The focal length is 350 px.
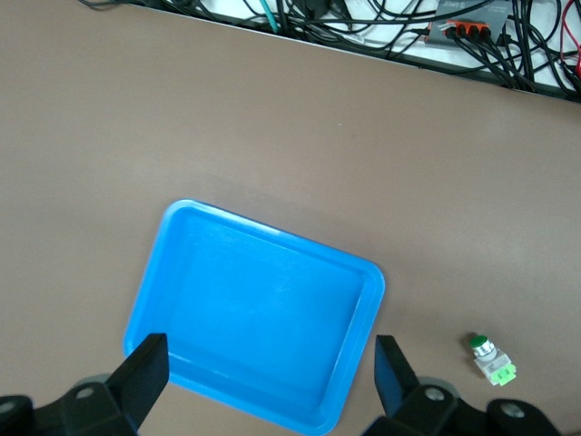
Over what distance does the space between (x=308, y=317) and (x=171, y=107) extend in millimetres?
376

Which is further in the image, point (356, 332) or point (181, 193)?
point (181, 193)

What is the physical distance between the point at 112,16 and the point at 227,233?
377mm

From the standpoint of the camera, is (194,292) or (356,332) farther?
(194,292)

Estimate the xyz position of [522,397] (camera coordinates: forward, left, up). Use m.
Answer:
(0.499, -0.328, -0.251)

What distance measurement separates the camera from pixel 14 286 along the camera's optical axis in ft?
1.810

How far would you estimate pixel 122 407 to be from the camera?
0.369ft

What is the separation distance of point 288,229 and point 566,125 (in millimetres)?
415

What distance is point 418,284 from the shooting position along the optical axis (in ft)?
1.666

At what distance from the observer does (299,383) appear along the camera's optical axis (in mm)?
521

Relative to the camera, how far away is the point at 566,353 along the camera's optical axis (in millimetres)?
494

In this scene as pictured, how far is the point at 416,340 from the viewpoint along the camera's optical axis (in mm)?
509

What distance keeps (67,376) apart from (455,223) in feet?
2.082

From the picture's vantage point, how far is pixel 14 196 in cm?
55.0

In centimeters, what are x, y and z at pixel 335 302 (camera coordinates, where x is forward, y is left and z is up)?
(51.6, -6.2, -11.7)

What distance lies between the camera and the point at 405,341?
51.1 centimetres

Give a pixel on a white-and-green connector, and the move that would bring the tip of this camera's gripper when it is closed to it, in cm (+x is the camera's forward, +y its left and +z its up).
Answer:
[490,361], offset (31.1, -27.9, -12.9)
